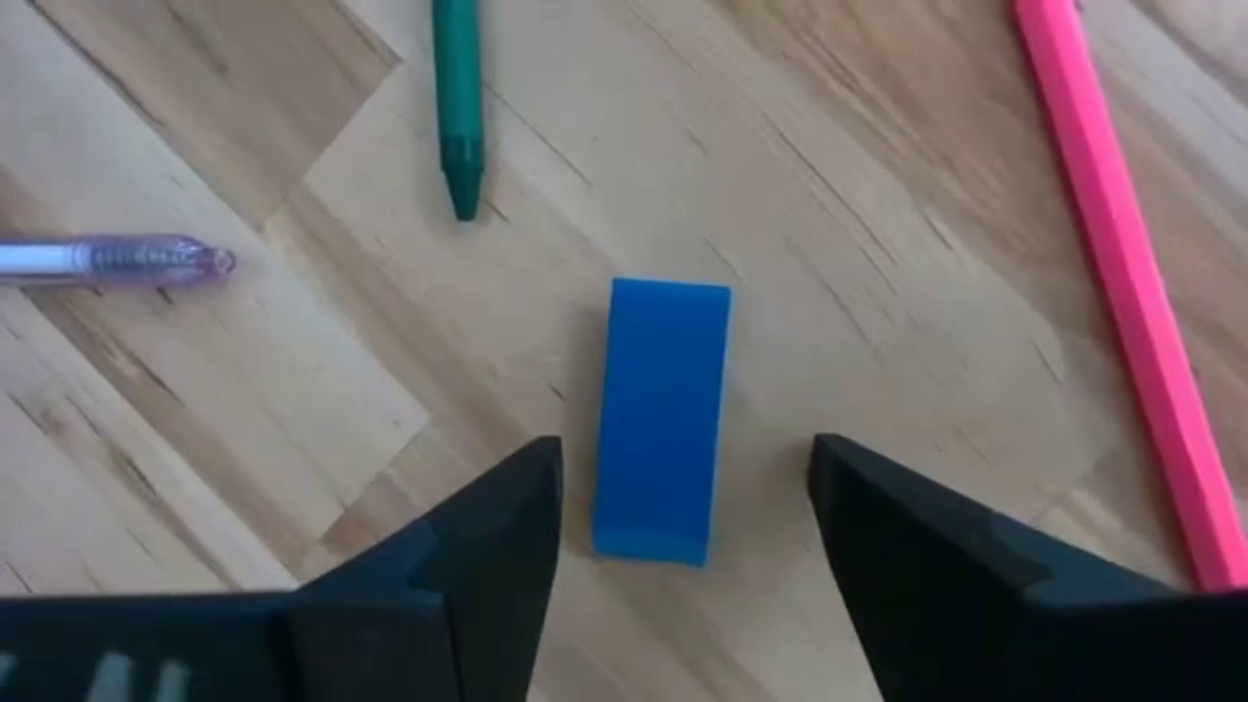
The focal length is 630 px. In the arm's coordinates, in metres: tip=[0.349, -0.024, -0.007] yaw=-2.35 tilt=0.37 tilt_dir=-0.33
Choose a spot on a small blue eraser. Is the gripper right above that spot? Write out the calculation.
Small blue eraser: pixel (669, 314)
Spot straight below the gripper: (698, 459)
Error right in the picture: about -0.004 m
Error up in the picture: about 0.024 m
Picture right, in the arm's axes = (cos(yaw), sin(yaw)) = (cos(-2.35), sin(-2.35)) = (-0.703, -0.711)
Picture up, in the arm's axes = (-sin(yaw), cos(yaw)) = (0.711, -0.703)
Move = error right * picture right + error up * picture up = -0.004 * (-0.703, -0.711) + 0.024 * (0.711, -0.703) = (0.020, -0.014) m
New position = tip + move = (0.349, -0.024) + (0.020, -0.014) = (0.369, -0.038) m
Distance to move = sqrt(0.020^2 + (-0.014)^2) = 0.024 m
Lined up (within 0.02 m)? 0.024 >= 0.02, so no
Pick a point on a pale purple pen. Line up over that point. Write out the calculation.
Pale purple pen: pixel (131, 260)
Spot straight below the gripper: (698, 459)
Error right in the picture: about -0.108 m
Error up in the picture: about 0.035 m
Picture right, in the arm's axes = (cos(yaw), sin(yaw)) = (cos(-2.35), sin(-2.35)) = (-0.703, -0.711)
Picture up, in the arm's axes = (-sin(yaw), cos(yaw)) = (0.711, -0.703)
Move = error right * picture right + error up * picture up = -0.108 * (-0.703, -0.711) + 0.035 * (0.711, -0.703) = (0.101, 0.052) m
New position = tip + move = (0.349, -0.024) + (0.101, 0.052) = (0.450, 0.028) m
Distance to move = sqrt(0.101^2 + 0.052^2) = 0.114 m
Lined up before the move (within 0.02 m)? 0.114 >= 0.02, so no
